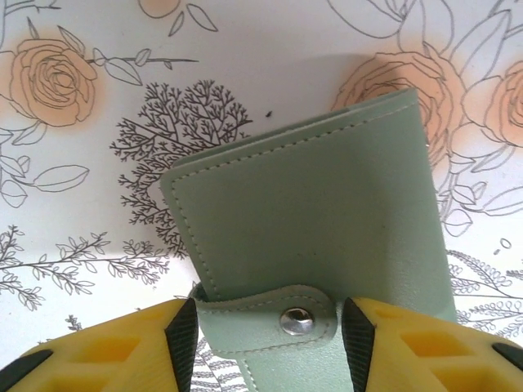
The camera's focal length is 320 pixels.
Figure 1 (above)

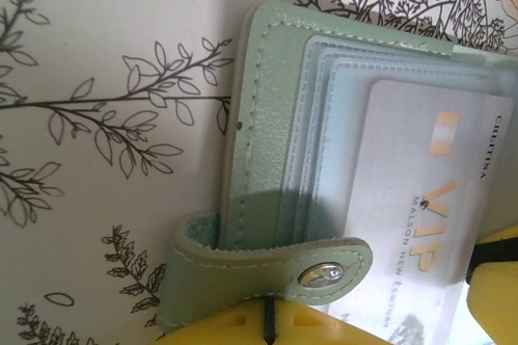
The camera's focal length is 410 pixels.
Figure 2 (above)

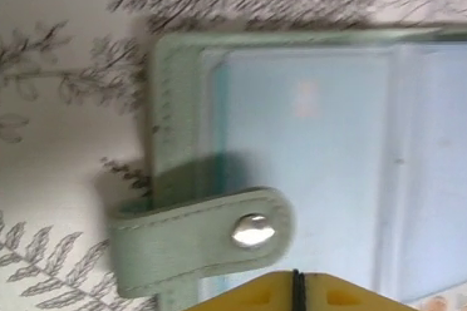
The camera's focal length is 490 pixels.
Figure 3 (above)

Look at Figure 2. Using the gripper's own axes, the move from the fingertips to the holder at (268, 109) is 0.0 centimeters left, 4.9 centimeters up and 0.6 centimeters forward.
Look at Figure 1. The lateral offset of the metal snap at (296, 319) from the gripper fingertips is 0.8 centimeters right.
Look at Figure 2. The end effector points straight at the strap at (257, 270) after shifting 0.2 centimeters left and 2.1 centimeters up.
